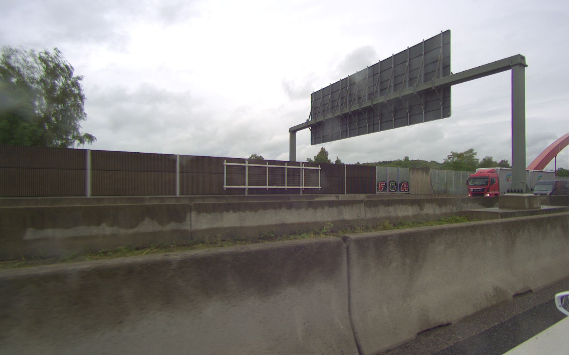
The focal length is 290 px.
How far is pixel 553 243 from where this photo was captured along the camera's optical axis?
5.04 metres

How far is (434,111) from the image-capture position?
17.7 meters

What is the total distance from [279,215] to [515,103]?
41.5ft

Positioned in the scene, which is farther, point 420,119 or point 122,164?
point 122,164

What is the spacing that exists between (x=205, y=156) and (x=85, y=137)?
19.9 meters

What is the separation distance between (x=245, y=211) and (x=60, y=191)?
18.4 metres

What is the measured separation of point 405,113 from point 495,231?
671 inches

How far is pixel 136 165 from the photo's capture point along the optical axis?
22.1 m

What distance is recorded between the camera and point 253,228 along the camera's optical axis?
808 centimetres

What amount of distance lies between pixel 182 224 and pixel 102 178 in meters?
17.5

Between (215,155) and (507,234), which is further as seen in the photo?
(215,155)

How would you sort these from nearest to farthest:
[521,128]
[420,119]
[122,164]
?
[521,128] → [420,119] → [122,164]

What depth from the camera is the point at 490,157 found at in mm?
55376

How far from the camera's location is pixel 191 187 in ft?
79.6

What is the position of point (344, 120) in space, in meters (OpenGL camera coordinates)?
(4.79, 4.75, -24.21)

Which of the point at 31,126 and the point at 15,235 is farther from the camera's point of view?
the point at 31,126

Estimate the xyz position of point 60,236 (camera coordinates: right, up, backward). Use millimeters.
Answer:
(-4641, -1123, -5972)

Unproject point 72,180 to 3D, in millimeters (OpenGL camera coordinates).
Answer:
(-14766, -23, -20097)

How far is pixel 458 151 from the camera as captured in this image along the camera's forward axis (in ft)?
191

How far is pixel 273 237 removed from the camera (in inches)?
313

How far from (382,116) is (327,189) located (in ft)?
39.4

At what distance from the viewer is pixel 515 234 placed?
435 cm

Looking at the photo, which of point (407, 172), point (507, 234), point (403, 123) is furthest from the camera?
point (407, 172)
